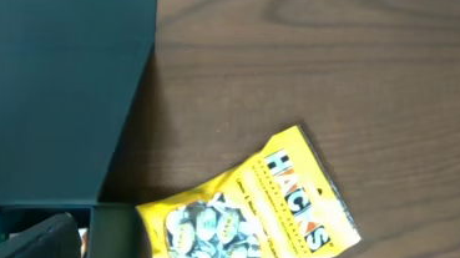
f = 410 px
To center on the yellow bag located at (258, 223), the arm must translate left.
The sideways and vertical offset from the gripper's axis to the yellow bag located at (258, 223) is 1.1 cm left and 16.8 cm down.
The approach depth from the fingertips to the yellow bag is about 19.2 cm.
